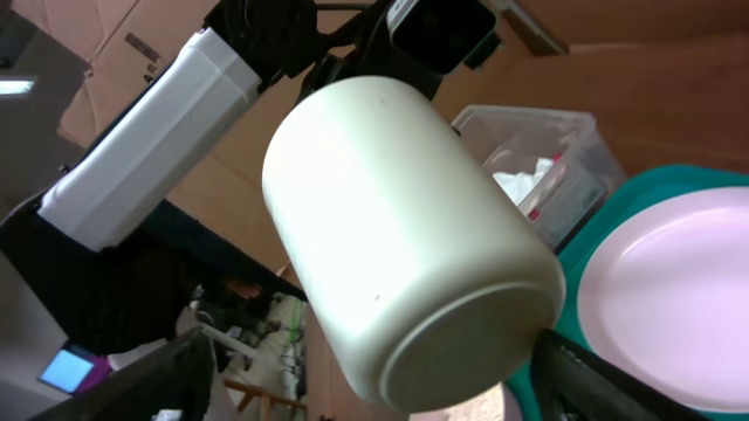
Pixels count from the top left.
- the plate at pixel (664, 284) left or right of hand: right
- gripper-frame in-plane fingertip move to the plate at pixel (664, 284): right by 0.253 metres; down by 0.125 metres
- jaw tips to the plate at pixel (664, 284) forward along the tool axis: 0.200 metres
